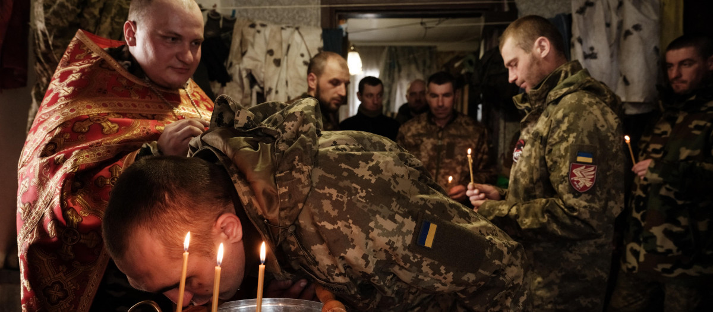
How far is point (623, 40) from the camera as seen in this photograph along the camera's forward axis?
3.47 m

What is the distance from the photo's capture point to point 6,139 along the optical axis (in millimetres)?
3049

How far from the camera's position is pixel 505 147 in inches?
162

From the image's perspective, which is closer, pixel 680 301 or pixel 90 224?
pixel 90 224

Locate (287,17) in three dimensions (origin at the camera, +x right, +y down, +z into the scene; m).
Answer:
(-0.64, -1.28, 4.35)

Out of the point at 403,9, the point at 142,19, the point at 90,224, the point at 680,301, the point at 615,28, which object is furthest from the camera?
the point at 403,9

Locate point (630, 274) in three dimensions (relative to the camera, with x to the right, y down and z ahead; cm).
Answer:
(171, 74, 293)

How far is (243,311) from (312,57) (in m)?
3.11

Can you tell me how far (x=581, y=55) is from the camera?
11.5 feet

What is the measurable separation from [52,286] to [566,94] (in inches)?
87.9

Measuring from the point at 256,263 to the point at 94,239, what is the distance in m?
0.80

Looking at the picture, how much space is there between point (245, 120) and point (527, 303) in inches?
36.8

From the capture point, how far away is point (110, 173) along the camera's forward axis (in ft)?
5.84

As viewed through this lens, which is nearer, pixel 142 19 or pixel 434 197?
pixel 434 197

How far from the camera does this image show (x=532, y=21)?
7.81 ft

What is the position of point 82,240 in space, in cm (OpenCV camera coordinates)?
(-96, 30, 165)

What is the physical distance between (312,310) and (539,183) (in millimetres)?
1526

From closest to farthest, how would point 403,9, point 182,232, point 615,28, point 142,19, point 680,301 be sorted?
point 182,232, point 142,19, point 680,301, point 615,28, point 403,9

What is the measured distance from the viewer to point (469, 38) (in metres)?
7.84

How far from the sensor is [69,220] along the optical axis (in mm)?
1630

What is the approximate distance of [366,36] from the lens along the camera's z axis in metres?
8.04

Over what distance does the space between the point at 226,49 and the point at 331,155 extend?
10.4ft

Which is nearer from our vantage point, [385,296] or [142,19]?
[385,296]
